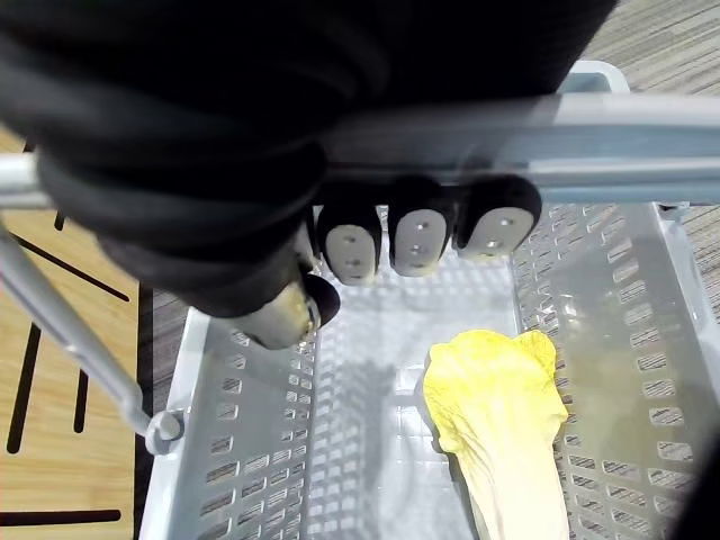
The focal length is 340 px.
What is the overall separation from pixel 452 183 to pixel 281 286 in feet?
0.153

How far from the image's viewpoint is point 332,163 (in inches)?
2.96

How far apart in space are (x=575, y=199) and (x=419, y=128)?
1.98 inches

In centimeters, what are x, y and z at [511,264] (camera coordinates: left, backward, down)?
(-15.5, -33.0, -1.7)

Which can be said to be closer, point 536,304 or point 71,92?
point 71,92

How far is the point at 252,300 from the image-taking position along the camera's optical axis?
0.228 ft

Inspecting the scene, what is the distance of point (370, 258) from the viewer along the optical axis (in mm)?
92

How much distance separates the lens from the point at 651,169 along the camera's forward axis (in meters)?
0.078

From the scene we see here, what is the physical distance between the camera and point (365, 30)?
0.045 metres

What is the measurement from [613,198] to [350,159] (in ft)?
0.231

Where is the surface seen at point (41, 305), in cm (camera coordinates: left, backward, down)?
(8.3, -9.1, 0.6)

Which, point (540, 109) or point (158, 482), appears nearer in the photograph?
point (540, 109)

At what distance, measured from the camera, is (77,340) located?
0.102 m

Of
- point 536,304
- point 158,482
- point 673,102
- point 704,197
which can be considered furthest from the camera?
point 536,304

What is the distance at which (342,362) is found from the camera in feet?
1.078

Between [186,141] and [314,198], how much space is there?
1.75 inches

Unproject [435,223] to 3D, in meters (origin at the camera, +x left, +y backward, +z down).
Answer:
(-0.020, -0.080, -0.014)

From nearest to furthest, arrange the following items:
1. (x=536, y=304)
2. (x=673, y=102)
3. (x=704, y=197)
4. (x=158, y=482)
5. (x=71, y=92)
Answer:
(x=71, y=92) → (x=673, y=102) → (x=704, y=197) → (x=158, y=482) → (x=536, y=304)

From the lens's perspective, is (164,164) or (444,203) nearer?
(164,164)

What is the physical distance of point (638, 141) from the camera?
70mm

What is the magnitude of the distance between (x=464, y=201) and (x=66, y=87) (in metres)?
0.077

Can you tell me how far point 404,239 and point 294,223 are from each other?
0.109 feet

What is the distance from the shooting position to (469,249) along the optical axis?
0.306 feet
